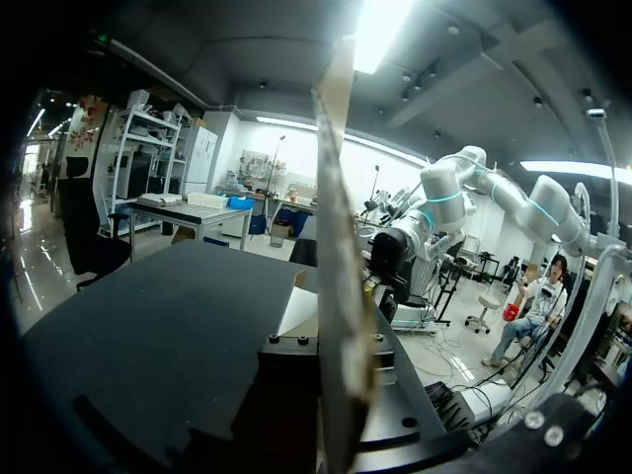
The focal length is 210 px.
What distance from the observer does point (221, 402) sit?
0.18m

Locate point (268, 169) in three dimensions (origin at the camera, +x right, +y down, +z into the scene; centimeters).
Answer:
(-131.5, -172.7, 442.1)

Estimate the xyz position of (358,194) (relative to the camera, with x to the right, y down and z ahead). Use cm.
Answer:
(77.8, -117.4, 468.6)

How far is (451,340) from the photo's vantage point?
5.463 feet

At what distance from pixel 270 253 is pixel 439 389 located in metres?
2.80

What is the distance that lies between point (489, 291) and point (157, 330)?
18.016 ft

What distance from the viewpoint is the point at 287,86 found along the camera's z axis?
3.33m

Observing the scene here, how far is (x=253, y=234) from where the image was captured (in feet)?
12.82

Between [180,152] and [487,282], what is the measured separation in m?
7.76

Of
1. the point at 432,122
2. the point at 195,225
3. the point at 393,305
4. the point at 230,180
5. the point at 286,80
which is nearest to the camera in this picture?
the point at 195,225

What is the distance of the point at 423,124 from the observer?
11.854 ft

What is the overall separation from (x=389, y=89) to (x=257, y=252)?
3561mm

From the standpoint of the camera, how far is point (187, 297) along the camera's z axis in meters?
0.36

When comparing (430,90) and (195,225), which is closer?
(195,225)

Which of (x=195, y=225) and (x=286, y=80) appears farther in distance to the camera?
(x=286, y=80)

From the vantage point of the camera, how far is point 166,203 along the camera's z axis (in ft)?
3.70

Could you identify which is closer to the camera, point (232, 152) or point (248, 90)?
point (248, 90)

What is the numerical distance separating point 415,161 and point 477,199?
1965 mm

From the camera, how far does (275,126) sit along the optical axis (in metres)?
4.23

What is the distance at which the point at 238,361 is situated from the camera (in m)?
0.26

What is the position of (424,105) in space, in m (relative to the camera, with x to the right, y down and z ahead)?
(1.561, -2.209, 2.464)

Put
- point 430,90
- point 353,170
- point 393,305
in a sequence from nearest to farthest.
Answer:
point 393,305 < point 430,90 < point 353,170

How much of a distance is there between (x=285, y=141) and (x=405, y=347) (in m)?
4.60
